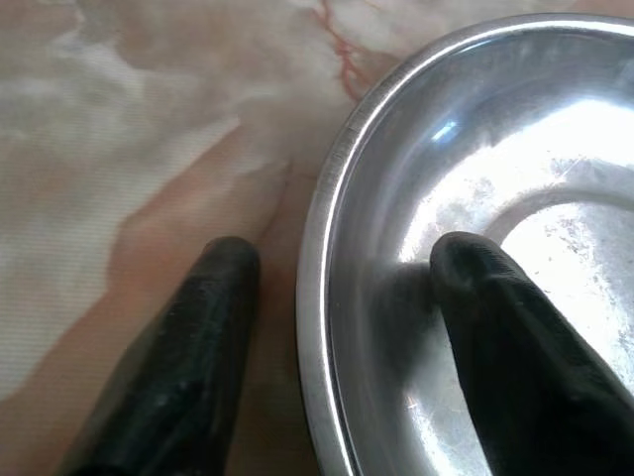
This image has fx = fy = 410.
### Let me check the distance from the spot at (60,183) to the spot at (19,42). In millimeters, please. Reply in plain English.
distance from the spot at (60,183) to the spot at (19,42) is roughly 65 mm

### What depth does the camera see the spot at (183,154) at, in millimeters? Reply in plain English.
The spot at (183,154) has a depth from the camera of 123 mm.

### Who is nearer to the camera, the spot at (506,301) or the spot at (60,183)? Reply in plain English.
For the spot at (506,301) versus the spot at (60,183), closer to the camera is the spot at (506,301).

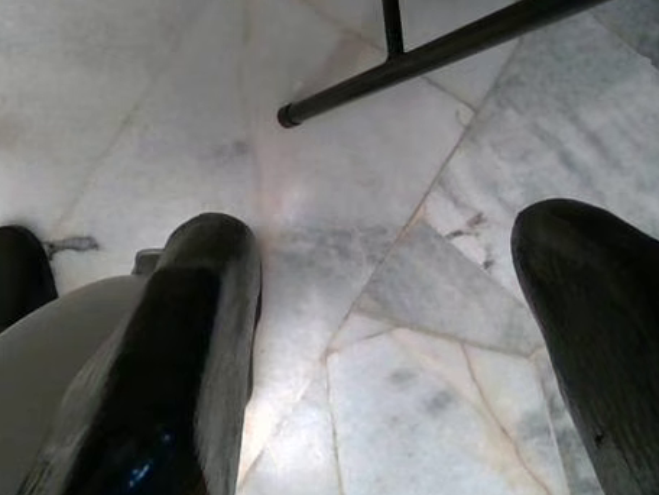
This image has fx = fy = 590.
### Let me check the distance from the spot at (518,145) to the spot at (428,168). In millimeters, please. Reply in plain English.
distance from the spot at (518,145) to the spot at (428,168) is roughly 103 mm

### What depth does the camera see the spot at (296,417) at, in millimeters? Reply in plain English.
The spot at (296,417) has a depth from the camera of 668 mm.

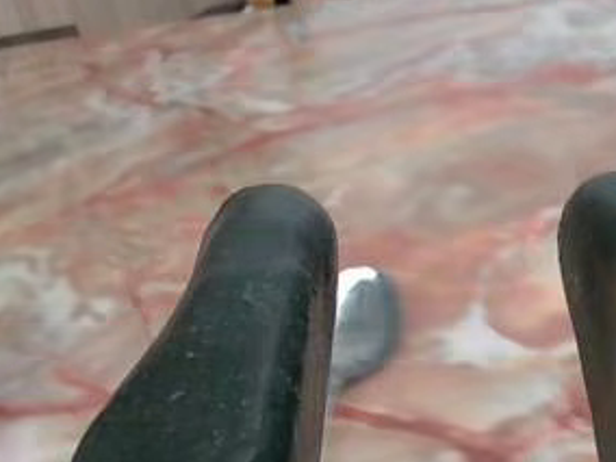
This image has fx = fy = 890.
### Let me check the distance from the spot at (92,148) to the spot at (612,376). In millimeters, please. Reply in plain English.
distance from the spot at (92,148) to the spot at (612,376) is roughly 650 mm

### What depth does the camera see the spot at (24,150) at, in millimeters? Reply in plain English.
The spot at (24,150) has a depth from the camera of 744 mm.

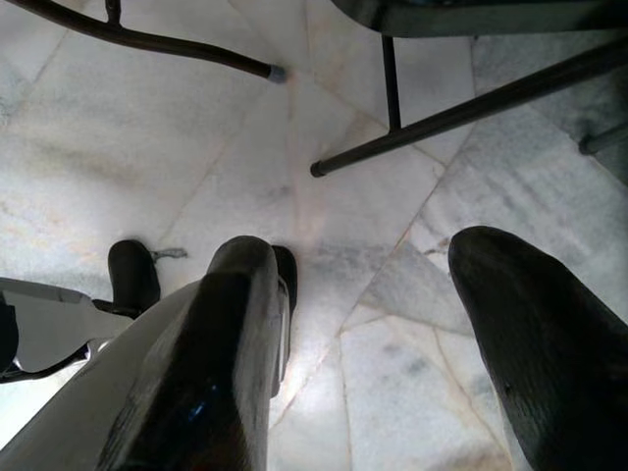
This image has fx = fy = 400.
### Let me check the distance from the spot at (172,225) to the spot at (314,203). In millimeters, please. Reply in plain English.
distance from the spot at (172,225) to the spot at (314,203) is roughly 235 mm

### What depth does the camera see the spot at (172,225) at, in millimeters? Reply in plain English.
The spot at (172,225) has a depth from the camera of 648 mm.

